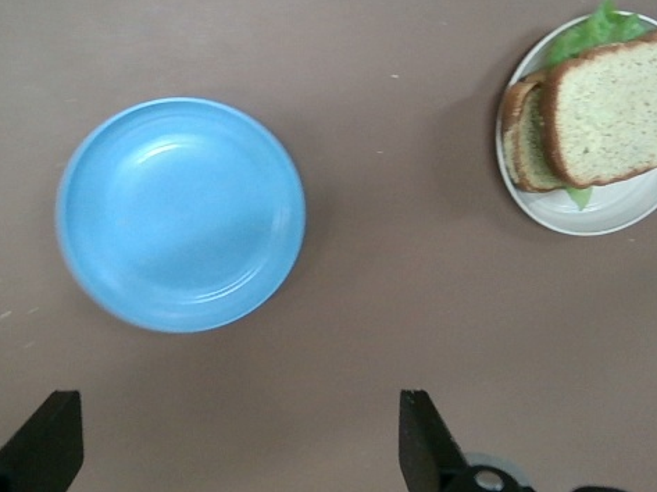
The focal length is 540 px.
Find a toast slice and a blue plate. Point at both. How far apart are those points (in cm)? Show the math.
Toast slice: pixel (613, 102), depth ≈ 42.5 cm
Blue plate: pixel (181, 209), depth ≈ 45.6 cm
Gap in the image plane ≈ 35.9 cm
Depth gap = 45.6 − 42.5 = 3.1 cm
Total distance = √(gap in the image plane² + depth gap²) = √(35.9² + 3.1²) = 36.0 cm
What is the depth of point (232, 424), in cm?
51.2
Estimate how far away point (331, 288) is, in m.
0.497
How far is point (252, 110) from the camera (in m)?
0.455
